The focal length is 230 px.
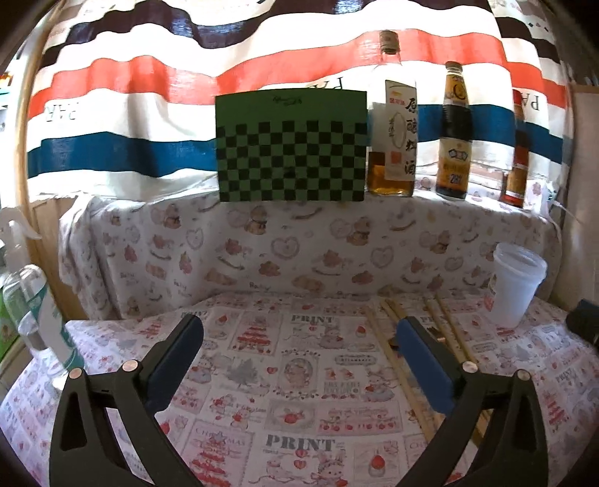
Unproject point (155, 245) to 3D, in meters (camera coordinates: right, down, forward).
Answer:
(-0.229, -0.008, 0.318)

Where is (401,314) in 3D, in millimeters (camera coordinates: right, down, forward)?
(142, 88, 285)

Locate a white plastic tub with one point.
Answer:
[517, 283]

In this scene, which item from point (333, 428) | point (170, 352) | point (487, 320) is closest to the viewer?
point (170, 352)

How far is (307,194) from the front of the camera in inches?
10.33

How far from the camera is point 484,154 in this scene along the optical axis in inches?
10.24

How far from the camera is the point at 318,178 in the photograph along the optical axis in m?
0.253

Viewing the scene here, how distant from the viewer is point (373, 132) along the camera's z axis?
10.70 inches

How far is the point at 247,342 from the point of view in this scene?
24.8cm

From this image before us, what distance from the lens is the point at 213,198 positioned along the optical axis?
0.291 metres

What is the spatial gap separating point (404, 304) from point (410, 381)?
0.460 feet

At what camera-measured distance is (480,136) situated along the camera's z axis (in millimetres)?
255

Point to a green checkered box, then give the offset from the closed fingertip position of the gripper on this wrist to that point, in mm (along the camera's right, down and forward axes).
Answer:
(292, 144), offset (-6, -151, 106)

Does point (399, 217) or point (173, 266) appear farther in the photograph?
point (173, 266)

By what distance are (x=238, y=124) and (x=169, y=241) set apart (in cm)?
20.2

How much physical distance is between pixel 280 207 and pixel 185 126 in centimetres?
19.8

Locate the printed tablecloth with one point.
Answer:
(300, 375)

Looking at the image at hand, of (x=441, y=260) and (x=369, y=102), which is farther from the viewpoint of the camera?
(x=441, y=260)

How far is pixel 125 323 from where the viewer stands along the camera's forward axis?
28.4cm

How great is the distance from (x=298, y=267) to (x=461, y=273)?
27.6 centimetres

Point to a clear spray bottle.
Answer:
(34, 315)
